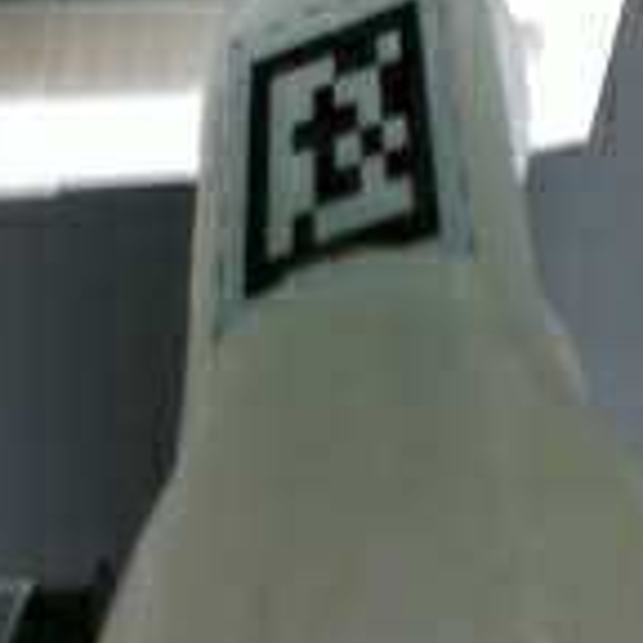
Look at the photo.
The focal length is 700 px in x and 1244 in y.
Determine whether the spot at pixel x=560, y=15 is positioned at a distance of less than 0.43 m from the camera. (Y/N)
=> Y.
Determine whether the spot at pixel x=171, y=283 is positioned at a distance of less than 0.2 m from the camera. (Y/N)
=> N.
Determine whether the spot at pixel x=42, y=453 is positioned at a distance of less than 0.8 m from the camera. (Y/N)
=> Y.
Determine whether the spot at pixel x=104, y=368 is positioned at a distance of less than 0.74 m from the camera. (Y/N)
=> Y.
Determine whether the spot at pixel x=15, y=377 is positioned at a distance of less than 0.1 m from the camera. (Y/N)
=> N.
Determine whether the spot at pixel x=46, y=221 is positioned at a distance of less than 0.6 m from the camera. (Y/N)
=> Y.
